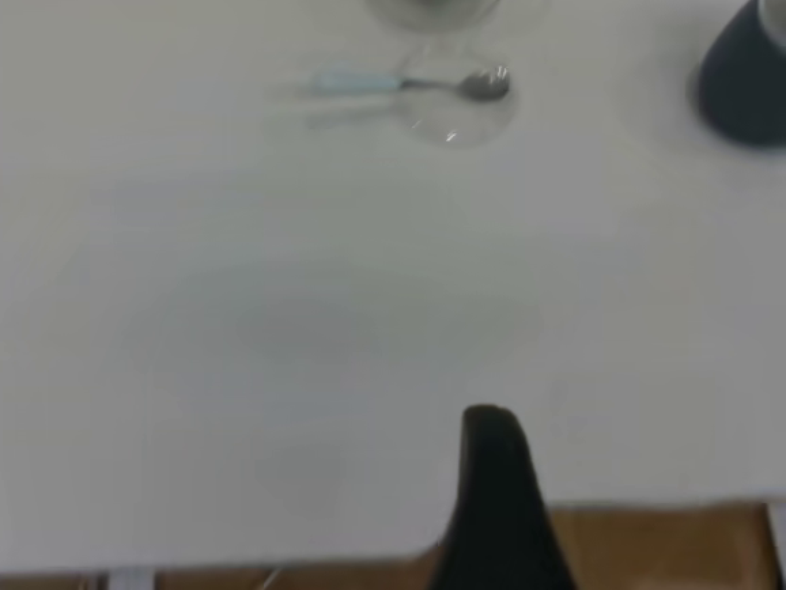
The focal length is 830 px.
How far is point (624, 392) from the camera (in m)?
0.501
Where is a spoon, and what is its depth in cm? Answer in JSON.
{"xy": [488, 86], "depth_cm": 58.7}
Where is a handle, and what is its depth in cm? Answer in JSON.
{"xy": [331, 80], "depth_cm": 58.4}
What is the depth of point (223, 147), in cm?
55.4
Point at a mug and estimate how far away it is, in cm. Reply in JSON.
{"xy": [741, 76], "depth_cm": 54.2}
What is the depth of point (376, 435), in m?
0.478
